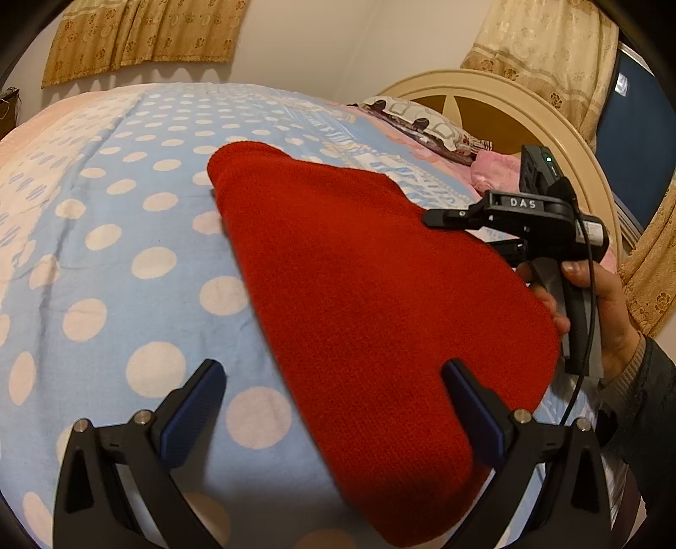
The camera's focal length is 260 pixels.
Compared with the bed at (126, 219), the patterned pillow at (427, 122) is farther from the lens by 674 mm.
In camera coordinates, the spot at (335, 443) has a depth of 92 mm.
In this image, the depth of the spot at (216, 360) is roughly 99 mm.
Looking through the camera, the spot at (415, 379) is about 104 mm away.
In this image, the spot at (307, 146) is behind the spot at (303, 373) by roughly 250 mm.
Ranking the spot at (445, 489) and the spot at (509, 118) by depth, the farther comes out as the spot at (509, 118).
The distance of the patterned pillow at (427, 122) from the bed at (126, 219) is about 1053 mm.
